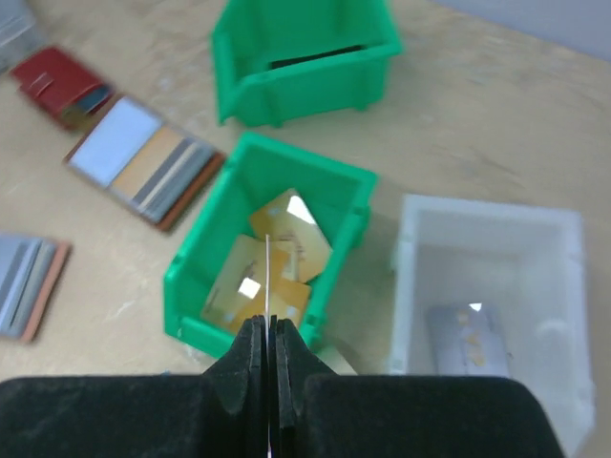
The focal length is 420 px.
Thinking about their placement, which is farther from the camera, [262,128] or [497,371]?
[262,128]

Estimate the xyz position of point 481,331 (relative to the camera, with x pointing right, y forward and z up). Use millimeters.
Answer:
(144, 350, -85)

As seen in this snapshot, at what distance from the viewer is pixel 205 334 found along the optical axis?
327 millimetres

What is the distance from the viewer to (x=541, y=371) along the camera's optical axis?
0.304 metres

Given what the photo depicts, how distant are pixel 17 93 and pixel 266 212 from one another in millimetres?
372

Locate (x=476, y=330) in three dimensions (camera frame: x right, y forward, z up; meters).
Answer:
(0.141, 0.350, -0.084)

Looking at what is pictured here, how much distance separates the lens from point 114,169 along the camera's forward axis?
42.9 cm

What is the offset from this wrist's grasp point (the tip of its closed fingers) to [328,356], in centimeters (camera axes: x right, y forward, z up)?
(3.1, 18.6, -7.4)

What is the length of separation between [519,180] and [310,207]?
19.6cm

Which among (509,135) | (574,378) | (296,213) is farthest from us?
(509,135)

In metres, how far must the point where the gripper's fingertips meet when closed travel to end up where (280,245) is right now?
0.238

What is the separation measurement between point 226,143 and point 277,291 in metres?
0.174

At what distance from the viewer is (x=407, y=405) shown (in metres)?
0.033

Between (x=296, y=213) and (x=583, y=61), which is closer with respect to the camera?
(x=296, y=213)

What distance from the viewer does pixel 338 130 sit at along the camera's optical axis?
43.6 cm

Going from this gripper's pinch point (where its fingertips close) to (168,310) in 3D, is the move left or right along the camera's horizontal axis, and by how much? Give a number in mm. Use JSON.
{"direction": "left", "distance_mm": 98}

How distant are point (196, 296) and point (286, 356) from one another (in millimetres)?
273

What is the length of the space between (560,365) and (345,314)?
0.524 feet

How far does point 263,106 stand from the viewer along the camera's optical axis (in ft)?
1.327

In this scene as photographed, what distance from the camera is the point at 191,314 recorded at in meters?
0.356

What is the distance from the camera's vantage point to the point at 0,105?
49.0 cm

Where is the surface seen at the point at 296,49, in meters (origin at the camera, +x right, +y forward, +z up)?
(-0.011, 0.475, 0.205)

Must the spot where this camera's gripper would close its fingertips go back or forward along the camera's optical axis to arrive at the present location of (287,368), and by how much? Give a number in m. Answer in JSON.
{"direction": "back", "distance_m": 0.059}

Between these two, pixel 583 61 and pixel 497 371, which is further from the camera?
pixel 583 61

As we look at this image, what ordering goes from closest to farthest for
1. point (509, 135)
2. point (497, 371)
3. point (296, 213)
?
1. point (497, 371)
2. point (296, 213)
3. point (509, 135)

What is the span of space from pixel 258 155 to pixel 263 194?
5.3cm

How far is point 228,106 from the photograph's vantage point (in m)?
0.395
